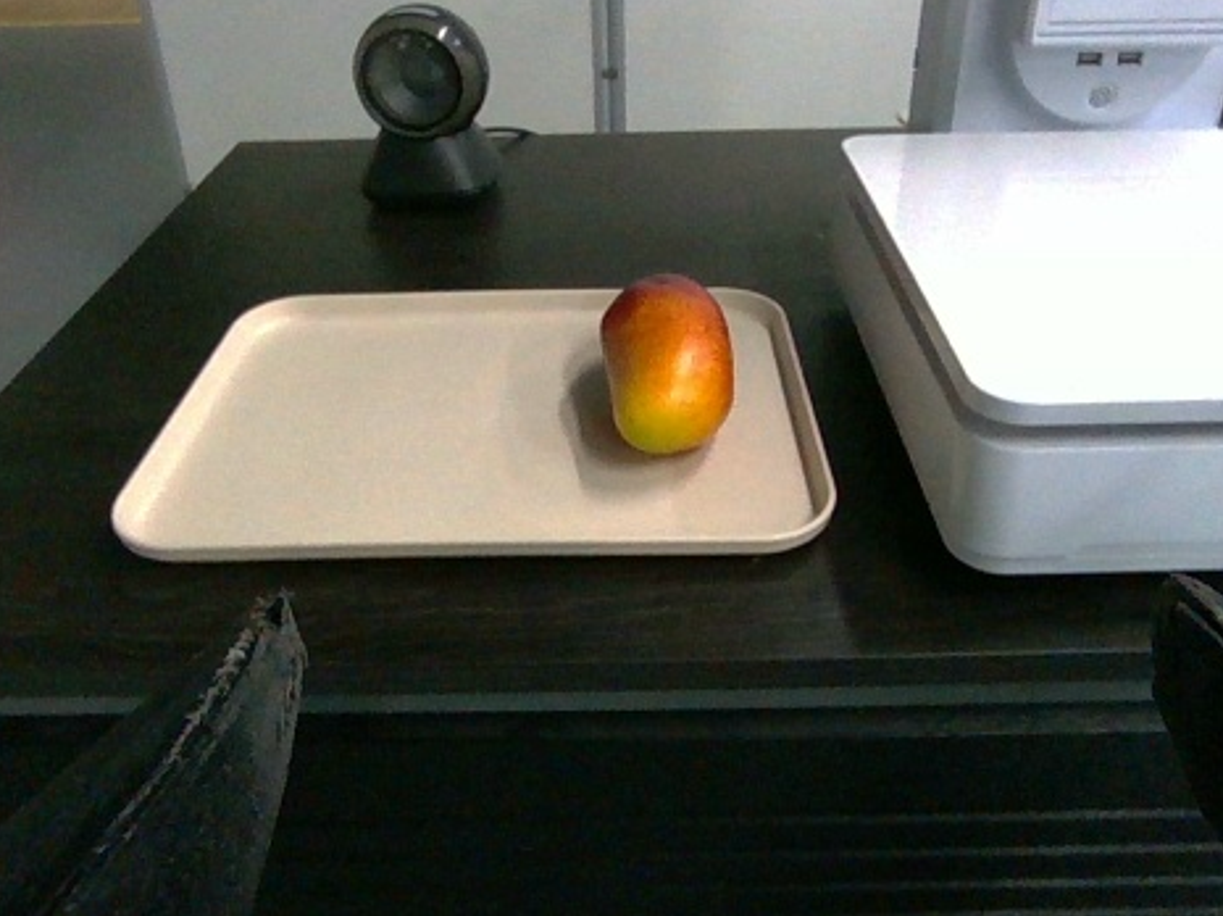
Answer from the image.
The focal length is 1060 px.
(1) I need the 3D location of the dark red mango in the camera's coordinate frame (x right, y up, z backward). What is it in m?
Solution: (0.017, 0.004, -0.457)
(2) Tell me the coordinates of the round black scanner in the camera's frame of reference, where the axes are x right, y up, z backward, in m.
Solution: (-0.139, 0.190, -0.727)
